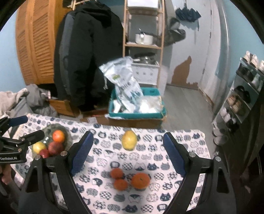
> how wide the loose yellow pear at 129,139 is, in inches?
2.5 in
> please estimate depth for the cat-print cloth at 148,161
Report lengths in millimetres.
366 mm
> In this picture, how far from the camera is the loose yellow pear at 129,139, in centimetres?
37.9 cm
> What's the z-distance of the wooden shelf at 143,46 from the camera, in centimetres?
66.1 cm
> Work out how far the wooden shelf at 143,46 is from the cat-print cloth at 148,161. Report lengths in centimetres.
73.5 cm
